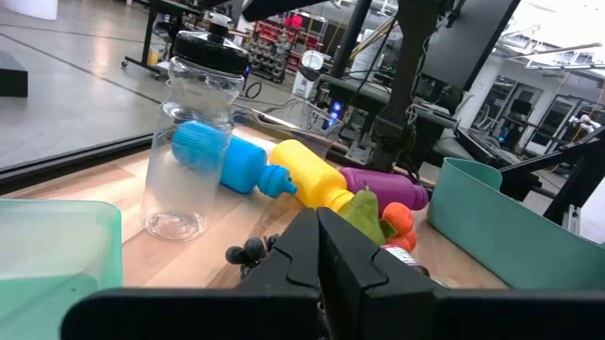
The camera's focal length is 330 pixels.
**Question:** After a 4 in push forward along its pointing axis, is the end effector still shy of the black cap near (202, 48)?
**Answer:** yes

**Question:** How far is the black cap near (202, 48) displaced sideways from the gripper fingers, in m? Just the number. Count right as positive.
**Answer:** -0.084

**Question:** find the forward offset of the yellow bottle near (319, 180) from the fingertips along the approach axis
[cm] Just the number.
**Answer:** 33.4

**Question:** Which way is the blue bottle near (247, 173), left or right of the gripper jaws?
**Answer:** left

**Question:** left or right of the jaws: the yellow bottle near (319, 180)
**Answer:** right

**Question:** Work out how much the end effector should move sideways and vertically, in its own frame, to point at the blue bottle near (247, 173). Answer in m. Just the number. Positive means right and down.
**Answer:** [-0.068, 0.118]

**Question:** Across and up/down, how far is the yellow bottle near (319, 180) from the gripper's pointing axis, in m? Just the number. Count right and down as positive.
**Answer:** [0.034, 0.128]

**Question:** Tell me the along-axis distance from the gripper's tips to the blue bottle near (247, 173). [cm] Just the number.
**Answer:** 33.6

